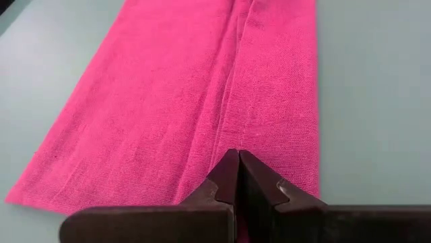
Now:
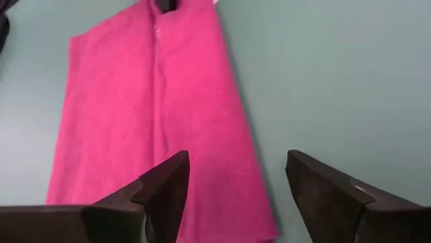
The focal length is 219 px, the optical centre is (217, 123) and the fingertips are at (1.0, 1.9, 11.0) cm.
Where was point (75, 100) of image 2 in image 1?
[122, 34]
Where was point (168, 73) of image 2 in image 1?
[242, 47]
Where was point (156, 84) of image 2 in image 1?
[222, 54]
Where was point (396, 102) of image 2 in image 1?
out of view
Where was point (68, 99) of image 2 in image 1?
[114, 30]
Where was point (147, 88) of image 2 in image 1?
[210, 56]
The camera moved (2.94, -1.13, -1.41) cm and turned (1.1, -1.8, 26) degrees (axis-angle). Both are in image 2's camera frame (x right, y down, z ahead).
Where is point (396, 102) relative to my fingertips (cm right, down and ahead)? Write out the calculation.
Match in image 1: out of view, so can't triangulate
Depth by eye ≈ 9.9 cm
Right of the camera = (x − centre x) × depth / focal length = (396 − 217) × 9.9 / 219 = 8.1 cm
Down from the camera = (y − centre y) × depth / focal length = (102 − 123) × 9.9 / 219 = -0.9 cm
Offset = (right, down, depth) − fingertips = (8.1, -0.9, 9.9) − (1.0, 1.9, 11.0) = (7.1, -2.8, -1.1) cm
Between the fingers? no
